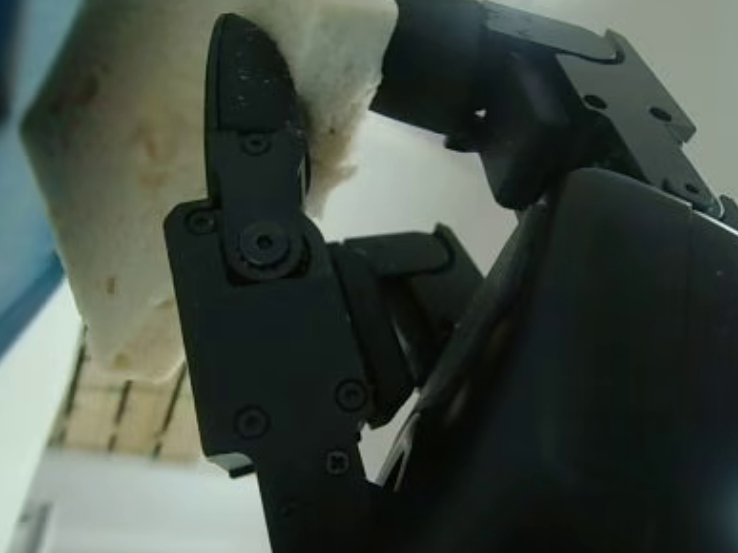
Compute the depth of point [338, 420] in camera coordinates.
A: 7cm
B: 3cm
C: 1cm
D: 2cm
A: 7cm
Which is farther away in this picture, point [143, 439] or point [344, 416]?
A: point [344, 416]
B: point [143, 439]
B: point [143, 439]
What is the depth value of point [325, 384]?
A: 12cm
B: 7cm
B: 7cm
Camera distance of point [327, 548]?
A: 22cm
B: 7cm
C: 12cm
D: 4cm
B: 7cm
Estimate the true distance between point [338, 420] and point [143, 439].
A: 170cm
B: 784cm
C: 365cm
C: 365cm
